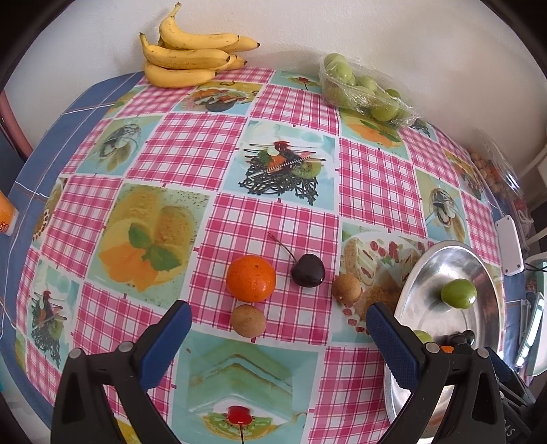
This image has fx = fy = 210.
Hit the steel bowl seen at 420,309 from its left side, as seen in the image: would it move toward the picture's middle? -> no
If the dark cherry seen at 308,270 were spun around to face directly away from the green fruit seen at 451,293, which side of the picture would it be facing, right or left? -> left
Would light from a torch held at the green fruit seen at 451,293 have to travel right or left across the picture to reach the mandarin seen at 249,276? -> left
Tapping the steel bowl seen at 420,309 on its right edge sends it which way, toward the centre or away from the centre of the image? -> toward the centre
